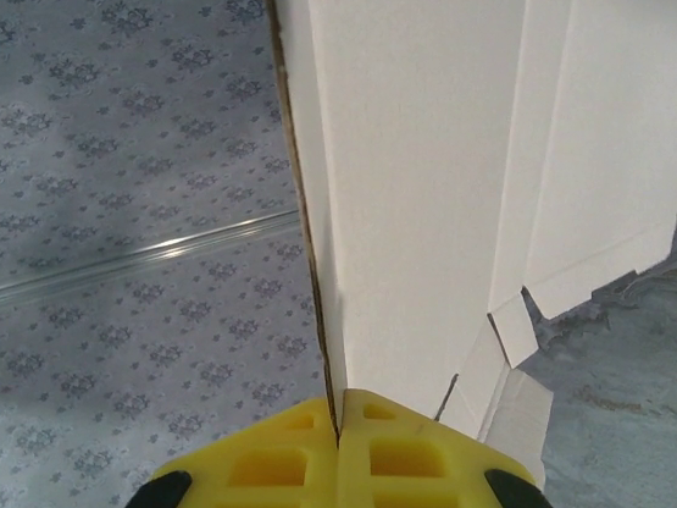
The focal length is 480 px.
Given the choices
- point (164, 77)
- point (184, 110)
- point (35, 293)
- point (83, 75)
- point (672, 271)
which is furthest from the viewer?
point (35, 293)

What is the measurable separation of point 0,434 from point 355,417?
2.584 ft

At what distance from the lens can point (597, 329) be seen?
423 mm

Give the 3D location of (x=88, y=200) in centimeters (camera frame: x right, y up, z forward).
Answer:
(-36.4, 7.7, 68.2)

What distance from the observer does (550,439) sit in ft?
1.708

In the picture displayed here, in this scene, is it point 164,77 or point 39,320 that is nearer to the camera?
point 164,77

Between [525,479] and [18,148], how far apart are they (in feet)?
2.176

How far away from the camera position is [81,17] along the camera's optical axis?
46.5 cm

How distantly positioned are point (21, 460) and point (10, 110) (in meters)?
0.472

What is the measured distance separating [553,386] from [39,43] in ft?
2.070

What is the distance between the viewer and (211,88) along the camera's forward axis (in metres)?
0.607

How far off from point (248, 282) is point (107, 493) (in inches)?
14.76

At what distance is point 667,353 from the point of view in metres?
0.369

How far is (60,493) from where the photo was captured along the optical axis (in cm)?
64.3

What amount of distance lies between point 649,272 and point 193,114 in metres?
0.546

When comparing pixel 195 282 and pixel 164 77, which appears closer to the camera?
pixel 164 77

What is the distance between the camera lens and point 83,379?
0.720 meters

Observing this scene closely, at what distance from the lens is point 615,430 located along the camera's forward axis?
43.7 centimetres

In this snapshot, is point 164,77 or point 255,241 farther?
point 255,241

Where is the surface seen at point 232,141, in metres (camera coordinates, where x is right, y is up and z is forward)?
(-0.158, 0.169, 0.703)

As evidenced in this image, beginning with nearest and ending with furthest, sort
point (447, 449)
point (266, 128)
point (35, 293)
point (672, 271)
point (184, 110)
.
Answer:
point (447, 449) < point (672, 271) < point (184, 110) < point (266, 128) < point (35, 293)

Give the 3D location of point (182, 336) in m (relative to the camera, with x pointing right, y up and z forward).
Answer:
(-0.256, -0.135, 0.781)

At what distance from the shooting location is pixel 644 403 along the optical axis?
40.0 cm
